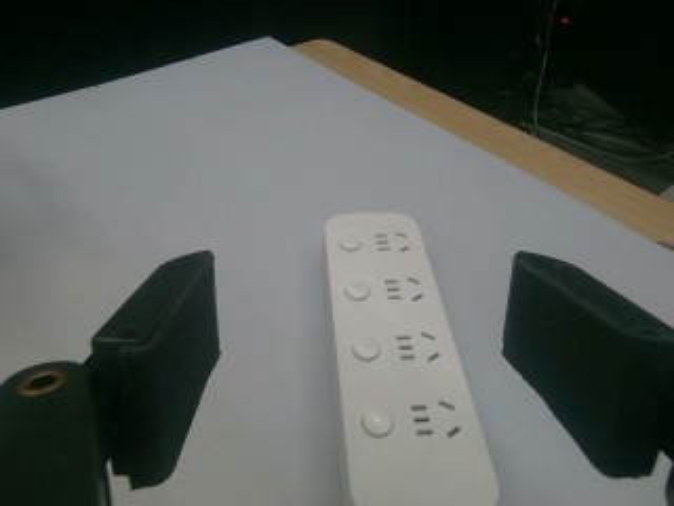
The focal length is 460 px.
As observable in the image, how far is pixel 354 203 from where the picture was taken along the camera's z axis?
1.287 ft

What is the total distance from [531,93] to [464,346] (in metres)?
1.839

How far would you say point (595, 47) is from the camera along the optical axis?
168.6 cm

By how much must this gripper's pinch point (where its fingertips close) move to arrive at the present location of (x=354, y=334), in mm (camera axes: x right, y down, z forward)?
(7, 39, 148)

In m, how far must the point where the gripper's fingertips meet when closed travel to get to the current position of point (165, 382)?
0.054

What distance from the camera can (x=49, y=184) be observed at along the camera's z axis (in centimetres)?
38.5

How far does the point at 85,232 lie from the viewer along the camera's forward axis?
1.138 feet

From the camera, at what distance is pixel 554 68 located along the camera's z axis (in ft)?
5.945

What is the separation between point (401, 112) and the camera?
1.662 feet

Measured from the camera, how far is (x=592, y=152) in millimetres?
1737

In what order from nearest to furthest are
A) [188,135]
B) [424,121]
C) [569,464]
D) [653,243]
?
[569,464] → [653,243] → [188,135] → [424,121]

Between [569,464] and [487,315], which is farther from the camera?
[487,315]

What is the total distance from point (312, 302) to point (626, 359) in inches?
9.87

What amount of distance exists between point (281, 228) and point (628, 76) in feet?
5.637

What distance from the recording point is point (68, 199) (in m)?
0.374

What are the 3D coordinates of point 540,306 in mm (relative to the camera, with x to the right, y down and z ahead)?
(39, 10, 91)

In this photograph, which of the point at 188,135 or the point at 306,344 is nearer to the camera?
the point at 306,344

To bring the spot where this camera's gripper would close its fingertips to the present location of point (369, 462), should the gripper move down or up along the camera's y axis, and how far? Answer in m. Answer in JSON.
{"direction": "down", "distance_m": 0.089}

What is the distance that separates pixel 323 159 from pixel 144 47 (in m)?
0.342

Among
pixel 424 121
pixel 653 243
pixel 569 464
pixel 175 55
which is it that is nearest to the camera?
pixel 569 464

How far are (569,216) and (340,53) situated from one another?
39.2 centimetres

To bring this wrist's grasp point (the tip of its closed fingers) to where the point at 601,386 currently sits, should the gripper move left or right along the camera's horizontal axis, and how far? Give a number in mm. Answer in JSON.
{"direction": "right", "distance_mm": 40}

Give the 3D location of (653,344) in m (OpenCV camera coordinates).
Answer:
(0.046, 0.013, 0.069)

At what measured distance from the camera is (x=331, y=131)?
473 mm

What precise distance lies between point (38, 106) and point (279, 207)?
31.6 centimetres

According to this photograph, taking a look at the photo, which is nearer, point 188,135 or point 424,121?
point 188,135

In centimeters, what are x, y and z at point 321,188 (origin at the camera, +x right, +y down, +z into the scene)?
(-1.4, -5.7, 40.4)
